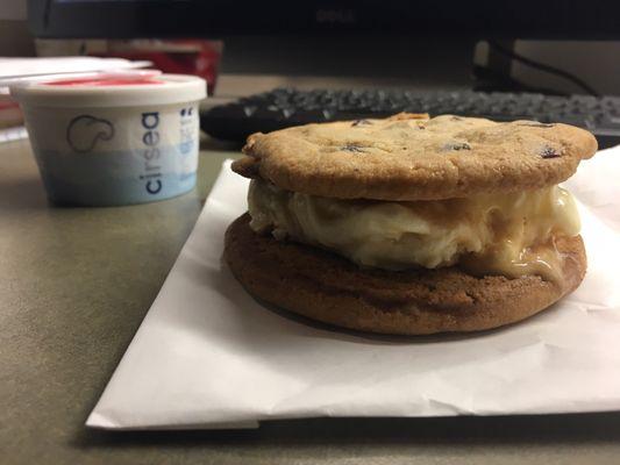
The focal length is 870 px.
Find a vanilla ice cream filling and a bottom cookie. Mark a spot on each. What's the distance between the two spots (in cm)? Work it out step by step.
Vanilla ice cream filling: at (427, 228), depth ≈ 21.9 cm
Bottom cookie: at (389, 291), depth ≈ 21.8 cm
Gap in the image plane ≈ 1.9 cm
Depth gap = 21.9 - 21.8 = 0.1 cm
Total distance = sqrt(gap in the image plane^2 + depth gap^2) = sqrt(1.9^2 + 0.1^2) = 1.9 cm
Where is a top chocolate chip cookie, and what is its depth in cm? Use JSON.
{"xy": [414, 156], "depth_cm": 21.8}
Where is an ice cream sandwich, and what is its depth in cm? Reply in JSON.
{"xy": [410, 222], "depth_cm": 21.9}
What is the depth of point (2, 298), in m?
0.237
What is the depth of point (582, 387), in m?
0.190
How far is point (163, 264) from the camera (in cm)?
26.3
